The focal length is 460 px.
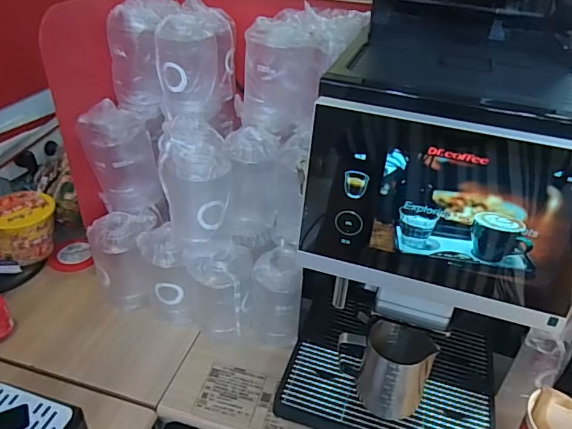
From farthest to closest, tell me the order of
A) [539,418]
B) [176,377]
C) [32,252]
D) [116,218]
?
1. [32,252]
2. [116,218]
3. [176,377]
4. [539,418]

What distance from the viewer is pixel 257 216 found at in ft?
2.686

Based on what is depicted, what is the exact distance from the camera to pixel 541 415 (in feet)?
2.048

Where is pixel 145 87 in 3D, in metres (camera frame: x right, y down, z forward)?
(-0.263, -0.238, 0.867)

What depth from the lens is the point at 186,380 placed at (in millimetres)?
756

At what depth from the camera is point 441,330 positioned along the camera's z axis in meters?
0.516

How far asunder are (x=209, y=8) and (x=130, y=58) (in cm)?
17.2

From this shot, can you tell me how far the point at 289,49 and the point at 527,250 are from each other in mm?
522

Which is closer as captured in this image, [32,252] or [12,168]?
[32,252]

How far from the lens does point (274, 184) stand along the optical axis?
31.21 inches

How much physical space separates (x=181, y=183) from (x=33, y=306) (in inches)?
16.26

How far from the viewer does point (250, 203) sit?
80.4 centimetres

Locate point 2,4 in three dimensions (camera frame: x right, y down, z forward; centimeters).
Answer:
(-63.9, -47.4, 105.3)

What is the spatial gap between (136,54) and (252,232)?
0.382 m

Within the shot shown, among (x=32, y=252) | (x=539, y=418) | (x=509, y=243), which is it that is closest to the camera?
(x=509, y=243)

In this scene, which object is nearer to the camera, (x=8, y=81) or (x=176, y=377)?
(x=176, y=377)

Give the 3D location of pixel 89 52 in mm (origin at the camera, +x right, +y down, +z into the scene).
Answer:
(-338, -280, 803)

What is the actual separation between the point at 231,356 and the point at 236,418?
0.122m

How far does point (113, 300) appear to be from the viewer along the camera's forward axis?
864mm

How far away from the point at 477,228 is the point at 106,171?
25.81 inches

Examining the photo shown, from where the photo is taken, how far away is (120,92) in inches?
34.02

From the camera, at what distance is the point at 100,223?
83.2 centimetres
